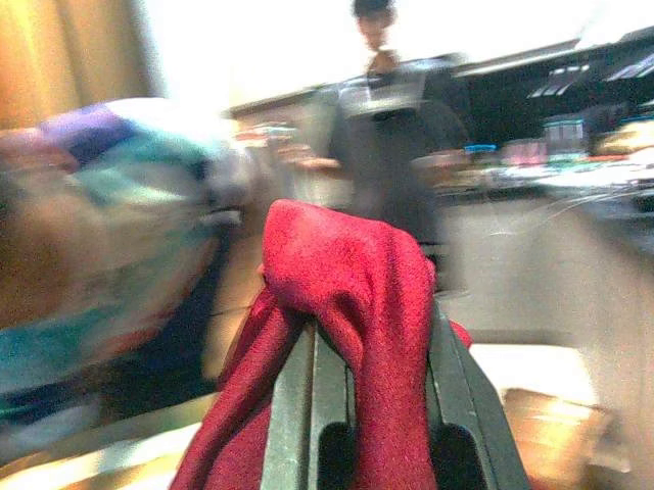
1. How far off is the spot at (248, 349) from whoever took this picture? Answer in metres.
0.091
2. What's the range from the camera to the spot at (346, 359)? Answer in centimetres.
7.3
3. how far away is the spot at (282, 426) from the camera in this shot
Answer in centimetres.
6.6
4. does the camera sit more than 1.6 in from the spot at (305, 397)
Yes
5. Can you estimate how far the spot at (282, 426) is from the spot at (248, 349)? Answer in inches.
1.1
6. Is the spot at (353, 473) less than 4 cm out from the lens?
No
